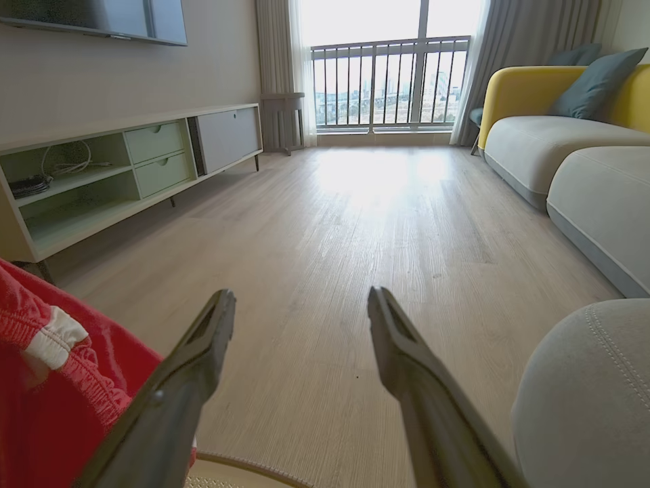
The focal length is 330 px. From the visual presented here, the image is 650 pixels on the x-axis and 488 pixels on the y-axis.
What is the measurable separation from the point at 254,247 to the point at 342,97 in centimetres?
280.1

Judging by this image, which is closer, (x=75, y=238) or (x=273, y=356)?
(x=273, y=356)

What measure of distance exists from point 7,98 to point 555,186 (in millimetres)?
2188

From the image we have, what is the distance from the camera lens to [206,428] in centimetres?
64.7

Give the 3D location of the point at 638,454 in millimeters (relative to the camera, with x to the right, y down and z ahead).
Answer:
(263, 177, 287)

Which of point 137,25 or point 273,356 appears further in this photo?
point 137,25

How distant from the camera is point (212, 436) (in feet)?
2.090

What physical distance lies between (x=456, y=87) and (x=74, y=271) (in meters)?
3.615

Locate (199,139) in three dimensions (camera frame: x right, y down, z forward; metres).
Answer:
(-0.701, -0.581, 1.806)

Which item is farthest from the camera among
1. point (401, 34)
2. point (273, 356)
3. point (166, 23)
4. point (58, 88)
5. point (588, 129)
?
point (401, 34)

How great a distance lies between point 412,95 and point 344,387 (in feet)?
11.382

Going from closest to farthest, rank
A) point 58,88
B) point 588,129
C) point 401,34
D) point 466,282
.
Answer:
point 466,282
point 58,88
point 588,129
point 401,34

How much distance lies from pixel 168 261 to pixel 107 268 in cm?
24.6

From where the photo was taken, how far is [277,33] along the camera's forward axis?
3140 mm

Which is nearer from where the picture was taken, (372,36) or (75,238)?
(75,238)

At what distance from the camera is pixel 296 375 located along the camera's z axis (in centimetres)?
77.5

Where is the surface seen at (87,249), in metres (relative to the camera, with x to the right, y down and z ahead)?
(-1.098, 0.024, 1.450)

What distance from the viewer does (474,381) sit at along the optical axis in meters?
0.756

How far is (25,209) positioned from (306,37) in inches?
118.80

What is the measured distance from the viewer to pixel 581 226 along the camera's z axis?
1.198 meters

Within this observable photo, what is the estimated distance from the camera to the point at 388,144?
3.571 meters

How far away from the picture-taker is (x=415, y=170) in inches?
99.33

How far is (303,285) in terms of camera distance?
1131mm
